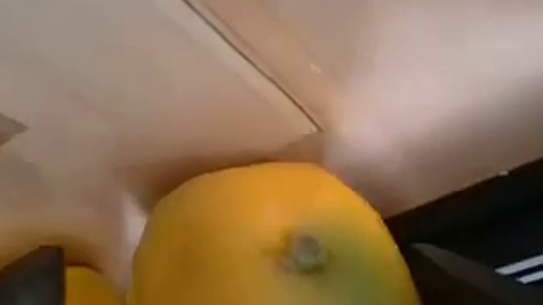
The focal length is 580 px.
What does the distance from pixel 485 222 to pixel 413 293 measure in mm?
47

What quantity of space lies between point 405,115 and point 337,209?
0.024 metres

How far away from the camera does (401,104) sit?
110 millimetres

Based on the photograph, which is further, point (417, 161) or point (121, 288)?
point (121, 288)

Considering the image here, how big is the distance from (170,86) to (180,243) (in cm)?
2.7

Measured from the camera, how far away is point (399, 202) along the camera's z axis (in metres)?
0.146

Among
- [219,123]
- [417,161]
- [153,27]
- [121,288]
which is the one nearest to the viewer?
[153,27]

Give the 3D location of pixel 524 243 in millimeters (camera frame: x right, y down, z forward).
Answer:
(56, 20, 136)

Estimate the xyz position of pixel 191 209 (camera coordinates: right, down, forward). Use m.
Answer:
(-0.014, 0.010, 0.100)

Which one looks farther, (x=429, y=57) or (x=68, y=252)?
(x=68, y=252)

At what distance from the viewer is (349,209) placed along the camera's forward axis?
10.4cm

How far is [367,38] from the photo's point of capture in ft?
0.304

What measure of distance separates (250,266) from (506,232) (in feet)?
0.243

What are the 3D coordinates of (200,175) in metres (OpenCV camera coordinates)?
(-0.014, 0.004, 0.110)

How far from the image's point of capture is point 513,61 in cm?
10.6

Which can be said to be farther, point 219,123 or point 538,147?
point 538,147

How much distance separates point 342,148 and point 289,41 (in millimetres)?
36

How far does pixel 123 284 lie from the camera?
0.154 metres

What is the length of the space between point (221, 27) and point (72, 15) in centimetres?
2.1

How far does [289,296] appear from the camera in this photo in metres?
0.092

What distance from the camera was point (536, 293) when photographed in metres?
0.089

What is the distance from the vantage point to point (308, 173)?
10.9cm

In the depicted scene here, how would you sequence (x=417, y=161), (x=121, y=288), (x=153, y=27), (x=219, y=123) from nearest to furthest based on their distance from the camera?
1. (x=153, y=27)
2. (x=219, y=123)
3. (x=417, y=161)
4. (x=121, y=288)
